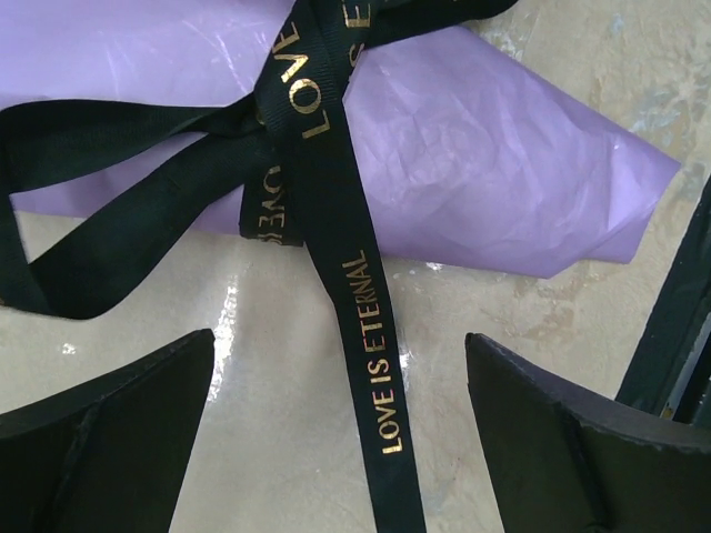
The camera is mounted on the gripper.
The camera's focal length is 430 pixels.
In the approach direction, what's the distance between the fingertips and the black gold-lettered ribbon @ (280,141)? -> 0.04 m.
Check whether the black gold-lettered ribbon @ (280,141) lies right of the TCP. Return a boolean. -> False
